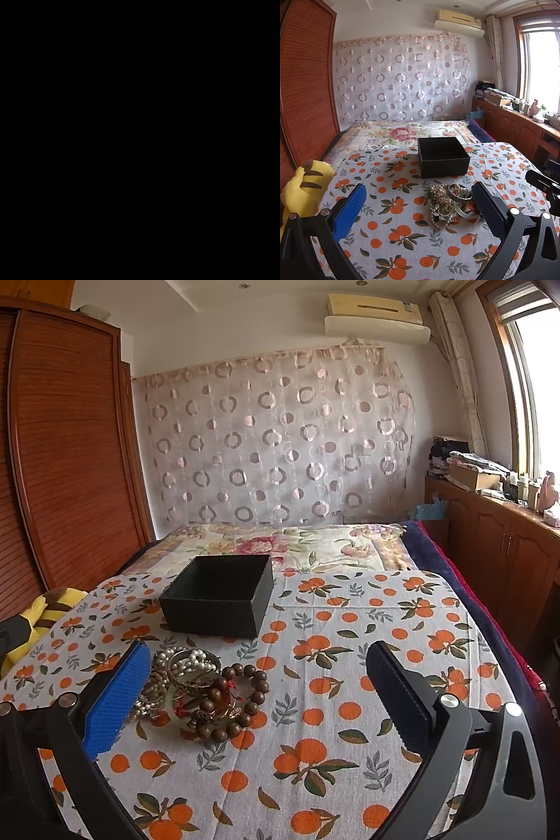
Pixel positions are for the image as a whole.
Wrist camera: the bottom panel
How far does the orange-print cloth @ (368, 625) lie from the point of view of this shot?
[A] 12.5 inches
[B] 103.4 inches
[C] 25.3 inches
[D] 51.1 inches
[A] 12.5 inches
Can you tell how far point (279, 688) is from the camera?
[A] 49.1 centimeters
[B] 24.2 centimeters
[B] 24.2 centimeters
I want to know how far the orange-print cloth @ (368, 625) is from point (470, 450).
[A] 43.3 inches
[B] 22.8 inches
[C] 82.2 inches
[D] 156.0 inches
[C] 82.2 inches
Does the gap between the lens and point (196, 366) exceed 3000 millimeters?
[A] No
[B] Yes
[A] No
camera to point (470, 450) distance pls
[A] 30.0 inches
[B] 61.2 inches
[B] 61.2 inches
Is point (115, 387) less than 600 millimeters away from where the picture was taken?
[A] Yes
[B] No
[B] No
